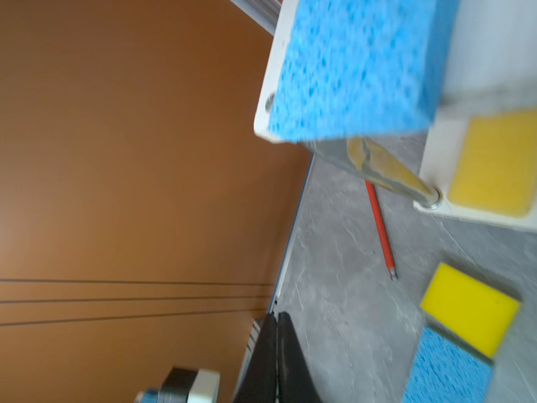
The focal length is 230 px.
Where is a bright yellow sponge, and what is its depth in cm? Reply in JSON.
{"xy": [477, 311], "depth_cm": 28.6}
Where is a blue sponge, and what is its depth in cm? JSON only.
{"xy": [361, 78], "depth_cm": 7.7}
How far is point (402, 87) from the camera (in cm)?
6.4
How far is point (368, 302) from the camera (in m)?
0.421
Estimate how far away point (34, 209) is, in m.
0.377
